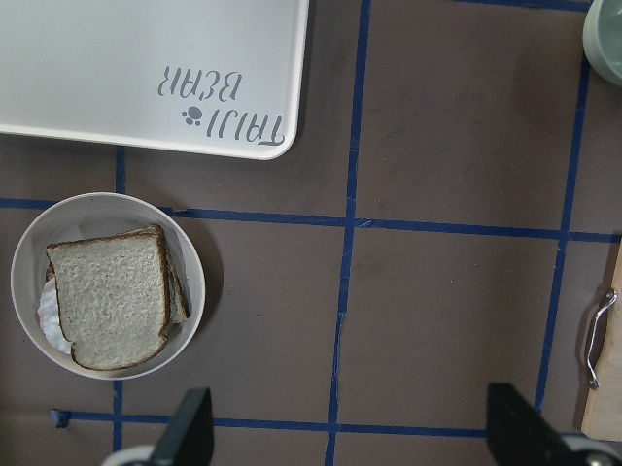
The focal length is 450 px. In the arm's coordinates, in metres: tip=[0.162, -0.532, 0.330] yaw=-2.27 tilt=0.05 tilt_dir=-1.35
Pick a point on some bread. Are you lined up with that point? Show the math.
Bread: at (115, 281)
Spot straight below the gripper: (316, 263)
Offset right in the picture ~ -0.207 m
Offset up in the picture ~ -0.009 m
Picture right, in the arm's axes = (cos(yaw), sin(yaw)) = (cos(-2.27), sin(-2.27)) = (-0.644, -0.765)
Picture up, in the arm's axes = (-sin(yaw), cos(yaw)) = (0.765, -0.644)
Move = offset right * picture right + offset up * picture up = -0.207 * (-0.644, -0.765) + (-0.009) * (0.765, -0.644) = (0.126, 0.164) m
New position = tip + move = (0.162, -0.532) + (0.126, 0.164) = (0.288, -0.368) m
Distance to move = sqrt(0.126**2 + 0.164**2) = 0.207 m
Lined up (within 0.02 m)? 0.207 >= 0.02, so no
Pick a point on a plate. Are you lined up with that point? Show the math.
Plate: at (93, 214)
Spot straight below the gripper: (316, 263)
Offset right in the picture ~ -0.230 m
Offset up in the picture ~ 0.060 m
Picture right, in the arm's axes = (cos(yaw), sin(yaw)) = (cos(-2.27), sin(-2.27)) = (-0.644, -0.765)
Picture up, in the arm's axes = (-sin(yaw), cos(yaw)) = (0.765, -0.644)
Move = offset right * picture right + offset up * picture up = -0.230 * (-0.644, -0.765) + 0.060 * (0.765, -0.644) = (0.194, 0.137) m
New position = tip + move = (0.162, -0.532) + (0.194, 0.137) = (0.356, -0.395) m
Distance to move = sqrt(0.194**2 + 0.137**2) = 0.237 m
Lined up (within 0.02 m)? 0.237 >= 0.02, so no
